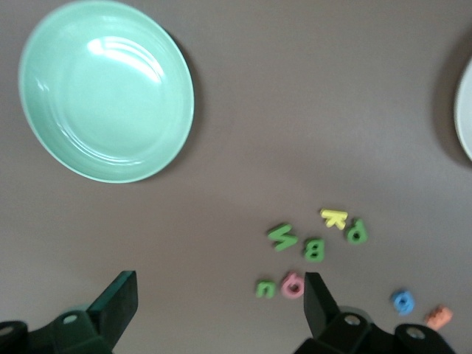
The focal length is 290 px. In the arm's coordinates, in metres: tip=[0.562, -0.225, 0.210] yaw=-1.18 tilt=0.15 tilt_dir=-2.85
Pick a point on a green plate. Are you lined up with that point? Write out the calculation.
Green plate: at (105, 81)
Where the gripper would land: (232, 189)
Offset right in the picture ≈ -0.147 m
Offset up in the picture ≈ 0.139 m
Picture right, in the arm's axes = (cos(yaw), sin(yaw)) = (cos(-1.18), sin(-1.18)) = (0.381, -0.925)
Picture up, in the arm's axes = (-sin(yaw), cos(yaw)) = (0.925, 0.381)
Move = offset right × picture right + offset up × picture up = -0.147 × (0.381, -0.925) + 0.139 × (0.925, 0.381) = (0.073, 0.189) m
New position = tip + move = (0.562, -0.225) + (0.073, 0.189) = (0.635, -0.036) m
Length of the move = √(0.073² + 0.189²) = 0.203 m
Lined up (within 0.02 m)? 0.203 ≥ 0.02, so no
